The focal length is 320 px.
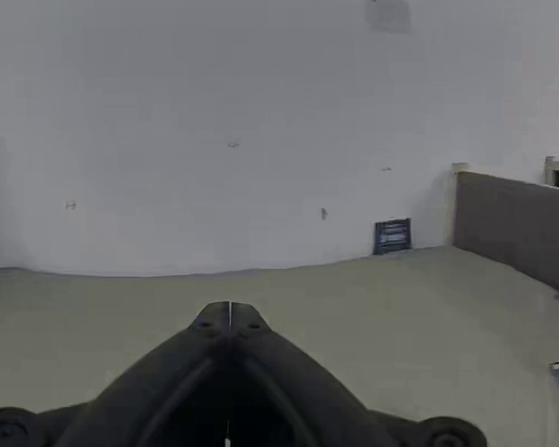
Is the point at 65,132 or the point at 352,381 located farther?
the point at 65,132

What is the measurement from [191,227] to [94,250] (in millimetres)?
399

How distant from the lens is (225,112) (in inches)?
42.07

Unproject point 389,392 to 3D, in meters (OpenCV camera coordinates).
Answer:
(0.221, 0.334, 0.563)

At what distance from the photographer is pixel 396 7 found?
1.070 metres

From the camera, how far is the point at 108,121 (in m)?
0.997

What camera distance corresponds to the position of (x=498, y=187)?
99.7 cm

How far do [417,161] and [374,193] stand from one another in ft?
0.780

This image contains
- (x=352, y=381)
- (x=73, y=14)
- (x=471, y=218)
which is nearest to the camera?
(x=352, y=381)

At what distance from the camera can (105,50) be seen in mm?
925

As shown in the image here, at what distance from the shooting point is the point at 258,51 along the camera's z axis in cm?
103.3

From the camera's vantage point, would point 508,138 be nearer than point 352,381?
No

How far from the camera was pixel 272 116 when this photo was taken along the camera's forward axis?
110.2cm

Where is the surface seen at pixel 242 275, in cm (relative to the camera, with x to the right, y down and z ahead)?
(-13.0, 18.7, 114.3)

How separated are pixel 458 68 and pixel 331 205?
0.854 metres

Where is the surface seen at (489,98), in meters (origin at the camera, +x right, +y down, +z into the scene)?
(1.018, -0.537, 1.256)

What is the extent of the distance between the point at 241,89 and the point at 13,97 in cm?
92.2

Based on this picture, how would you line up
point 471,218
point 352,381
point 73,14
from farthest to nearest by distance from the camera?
point 471,218, point 73,14, point 352,381

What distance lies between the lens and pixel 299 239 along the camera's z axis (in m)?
1.236

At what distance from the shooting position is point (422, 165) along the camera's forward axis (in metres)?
1.263

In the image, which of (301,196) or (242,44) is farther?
(301,196)

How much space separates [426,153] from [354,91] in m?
0.408

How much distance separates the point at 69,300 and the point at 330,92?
1.159 metres
